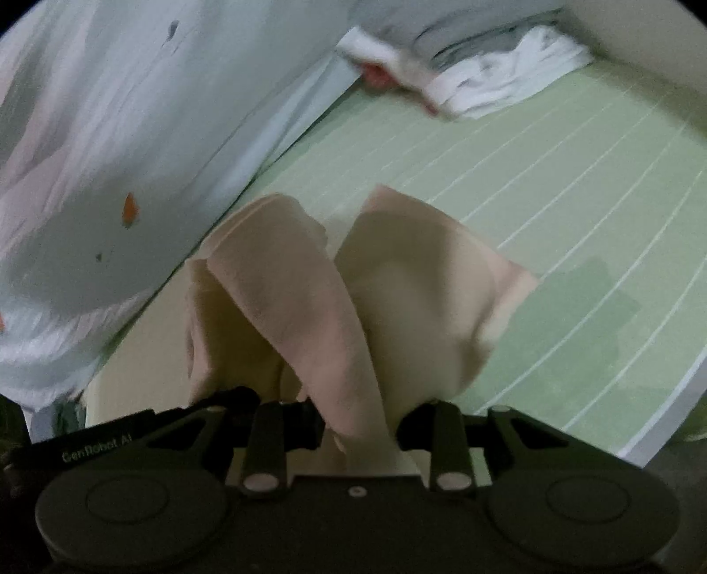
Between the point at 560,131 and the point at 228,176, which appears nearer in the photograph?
the point at 560,131

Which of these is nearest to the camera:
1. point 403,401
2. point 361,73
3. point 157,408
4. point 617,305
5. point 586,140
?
point 403,401

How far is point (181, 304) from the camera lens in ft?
1.54

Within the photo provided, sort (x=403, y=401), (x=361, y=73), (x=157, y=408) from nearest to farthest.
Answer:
(x=403, y=401) → (x=157, y=408) → (x=361, y=73)

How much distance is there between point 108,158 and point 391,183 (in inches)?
16.54

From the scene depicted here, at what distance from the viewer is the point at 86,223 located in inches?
15.25

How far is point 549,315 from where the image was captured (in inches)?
7.89

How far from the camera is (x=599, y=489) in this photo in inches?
1.68

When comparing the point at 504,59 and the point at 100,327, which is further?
the point at 100,327

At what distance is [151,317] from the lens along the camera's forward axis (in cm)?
52.2

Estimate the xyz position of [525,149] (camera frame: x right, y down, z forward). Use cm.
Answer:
(16.9, -15.8, 27.9)

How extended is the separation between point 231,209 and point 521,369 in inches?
21.02

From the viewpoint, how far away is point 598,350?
17.1 centimetres

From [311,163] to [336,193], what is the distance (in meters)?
0.12

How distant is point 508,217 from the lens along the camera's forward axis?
255 millimetres

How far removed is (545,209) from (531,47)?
0.24 metres

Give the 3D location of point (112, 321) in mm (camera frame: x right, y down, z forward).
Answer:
(-521, 38, 544)

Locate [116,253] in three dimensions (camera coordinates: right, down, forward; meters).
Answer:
(-0.435, -0.089, 0.463)

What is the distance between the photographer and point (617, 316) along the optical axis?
17.2cm

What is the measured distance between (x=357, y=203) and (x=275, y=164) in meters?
0.28

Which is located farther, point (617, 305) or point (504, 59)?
point (504, 59)

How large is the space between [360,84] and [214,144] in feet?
1.06

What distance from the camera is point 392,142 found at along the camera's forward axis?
15.55 inches
